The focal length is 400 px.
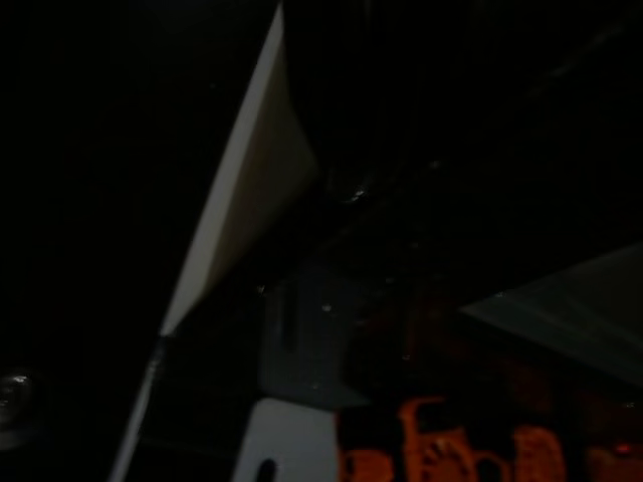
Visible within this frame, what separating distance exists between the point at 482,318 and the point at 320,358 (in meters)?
0.058

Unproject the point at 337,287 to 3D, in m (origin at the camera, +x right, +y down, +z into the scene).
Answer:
(0.004, 0.010, 0.106)

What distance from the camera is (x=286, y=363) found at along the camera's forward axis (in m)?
0.142

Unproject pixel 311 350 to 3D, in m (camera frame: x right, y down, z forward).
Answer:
(-0.004, 0.035, 0.135)

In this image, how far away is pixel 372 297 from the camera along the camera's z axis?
0.359 ft

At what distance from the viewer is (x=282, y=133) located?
109mm

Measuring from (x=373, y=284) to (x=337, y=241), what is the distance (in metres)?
0.020

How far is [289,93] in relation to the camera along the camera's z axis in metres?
0.101

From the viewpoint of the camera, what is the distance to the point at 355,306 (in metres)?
0.113

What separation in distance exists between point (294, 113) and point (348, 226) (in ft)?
0.094

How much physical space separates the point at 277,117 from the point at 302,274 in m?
0.046

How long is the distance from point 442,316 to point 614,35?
79mm

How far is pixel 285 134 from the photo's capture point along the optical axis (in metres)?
0.107

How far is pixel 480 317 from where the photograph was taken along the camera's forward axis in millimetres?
135

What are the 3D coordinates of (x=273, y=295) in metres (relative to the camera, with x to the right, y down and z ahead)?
(-0.014, 0.013, 0.110)

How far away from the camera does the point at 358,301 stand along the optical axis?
11.1 centimetres

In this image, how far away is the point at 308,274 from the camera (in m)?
0.102
